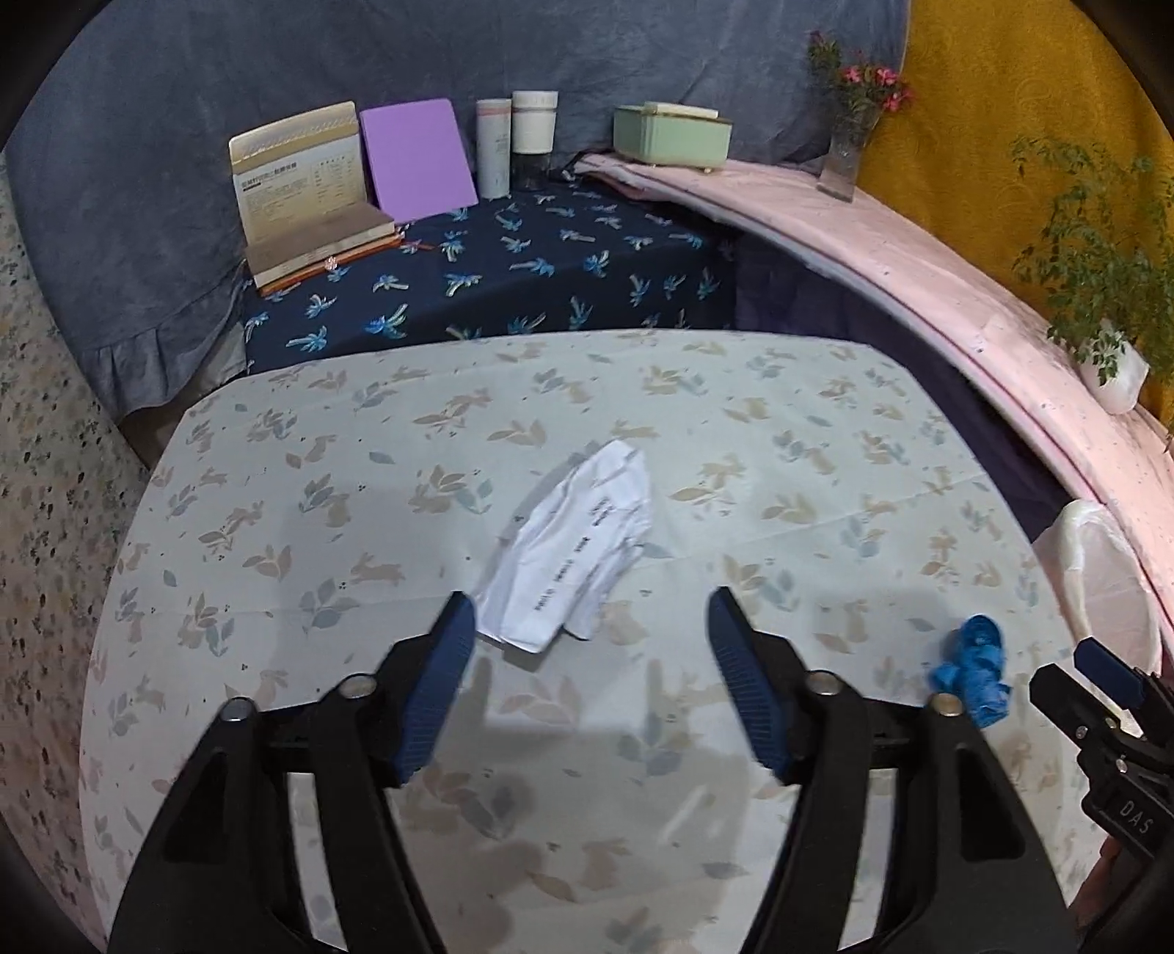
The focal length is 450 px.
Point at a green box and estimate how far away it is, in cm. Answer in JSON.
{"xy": [672, 133], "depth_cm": 60.1}
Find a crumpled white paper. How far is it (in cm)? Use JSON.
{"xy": [577, 547], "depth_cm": 19.4}
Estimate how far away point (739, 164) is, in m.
0.785
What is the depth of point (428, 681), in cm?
8.1
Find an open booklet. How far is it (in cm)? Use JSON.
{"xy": [309, 191], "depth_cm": 48.2}
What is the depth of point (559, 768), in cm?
14.8
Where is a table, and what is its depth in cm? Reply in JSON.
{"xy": [294, 514], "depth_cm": 21.8}
